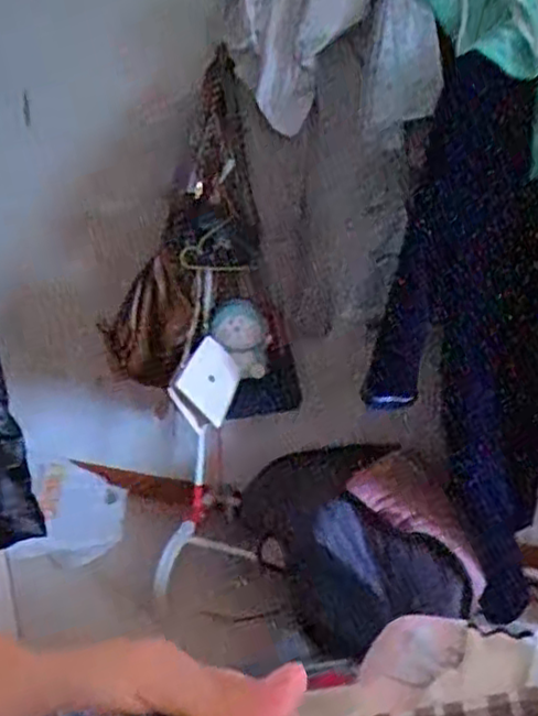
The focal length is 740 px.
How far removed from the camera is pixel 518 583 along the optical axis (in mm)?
1937

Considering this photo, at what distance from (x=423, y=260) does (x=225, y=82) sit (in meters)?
0.615

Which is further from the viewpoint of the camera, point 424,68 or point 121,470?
point 121,470

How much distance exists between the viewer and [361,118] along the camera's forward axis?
1.729 meters

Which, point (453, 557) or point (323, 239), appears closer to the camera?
point (453, 557)

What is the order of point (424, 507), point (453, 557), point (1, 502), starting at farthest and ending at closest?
point (424, 507) > point (453, 557) > point (1, 502)

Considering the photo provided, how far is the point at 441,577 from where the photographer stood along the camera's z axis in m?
1.548

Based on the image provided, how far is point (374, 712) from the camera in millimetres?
851

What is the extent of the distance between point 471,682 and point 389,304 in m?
1.035

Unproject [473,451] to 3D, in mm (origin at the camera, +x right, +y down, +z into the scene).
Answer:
(519, 237, 1894)

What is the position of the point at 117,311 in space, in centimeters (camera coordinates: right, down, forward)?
(-35.0, -10.8, 171.3)

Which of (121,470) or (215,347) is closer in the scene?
(215,347)

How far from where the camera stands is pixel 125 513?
2091mm

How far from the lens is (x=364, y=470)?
187.3cm

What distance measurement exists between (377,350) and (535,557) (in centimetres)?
68.7

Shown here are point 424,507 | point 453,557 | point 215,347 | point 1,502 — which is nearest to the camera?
point 1,502

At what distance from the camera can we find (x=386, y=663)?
922mm

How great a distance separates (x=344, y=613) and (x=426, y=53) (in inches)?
48.76

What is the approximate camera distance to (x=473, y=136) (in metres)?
1.549

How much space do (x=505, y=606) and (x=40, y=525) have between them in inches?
55.08

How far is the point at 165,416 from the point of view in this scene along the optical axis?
1.791 m

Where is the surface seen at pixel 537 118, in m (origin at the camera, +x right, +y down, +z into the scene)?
(0.540, -0.482, 1.502)

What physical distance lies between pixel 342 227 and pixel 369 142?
20.9 cm
